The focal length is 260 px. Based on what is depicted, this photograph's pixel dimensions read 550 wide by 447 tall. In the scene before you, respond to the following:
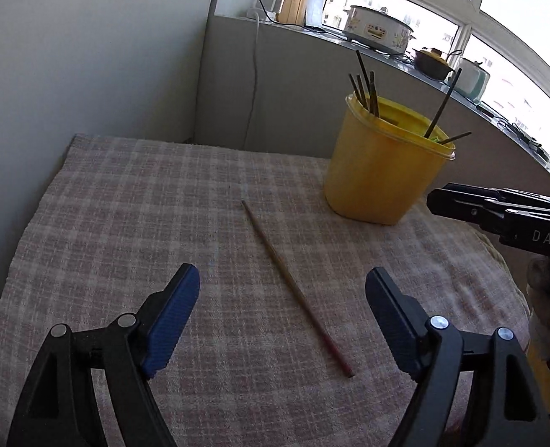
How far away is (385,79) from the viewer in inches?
15.15

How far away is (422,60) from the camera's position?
2.349 feet

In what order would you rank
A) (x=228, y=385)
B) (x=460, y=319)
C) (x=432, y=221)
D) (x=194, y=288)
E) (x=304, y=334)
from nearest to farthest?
(x=194, y=288) → (x=228, y=385) → (x=304, y=334) → (x=460, y=319) → (x=432, y=221)

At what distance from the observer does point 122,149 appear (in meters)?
0.310

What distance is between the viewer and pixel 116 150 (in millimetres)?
305

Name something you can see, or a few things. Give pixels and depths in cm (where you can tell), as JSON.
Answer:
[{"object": "pink checked cloth", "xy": [153, 205], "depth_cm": 26.7}, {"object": "cable", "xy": [256, 74]}, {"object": "white wall", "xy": [70, 41]}, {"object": "grey counter wall", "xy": [279, 83], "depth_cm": 46.2}, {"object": "cooker", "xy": [378, 31], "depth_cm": 64.4}, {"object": "yellow tub", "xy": [384, 171], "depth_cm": 26.6}]

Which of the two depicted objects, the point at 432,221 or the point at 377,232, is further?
the point at 432,221

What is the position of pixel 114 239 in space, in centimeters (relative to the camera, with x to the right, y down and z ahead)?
(-16.0, 1.9, 22.4)

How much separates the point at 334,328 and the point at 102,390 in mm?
205

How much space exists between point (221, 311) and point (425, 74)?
103.3 cm

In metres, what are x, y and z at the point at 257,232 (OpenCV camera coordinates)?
(-0.019, 0.010, 0.278)

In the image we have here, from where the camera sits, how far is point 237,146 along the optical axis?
0.583m

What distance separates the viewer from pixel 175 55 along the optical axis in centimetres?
40.2

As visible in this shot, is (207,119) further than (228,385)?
Yes

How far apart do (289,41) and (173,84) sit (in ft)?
0.823

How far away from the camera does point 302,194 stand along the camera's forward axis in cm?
34.1

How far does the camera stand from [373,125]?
23.1 cm

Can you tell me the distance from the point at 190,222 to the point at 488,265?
44.5 cm
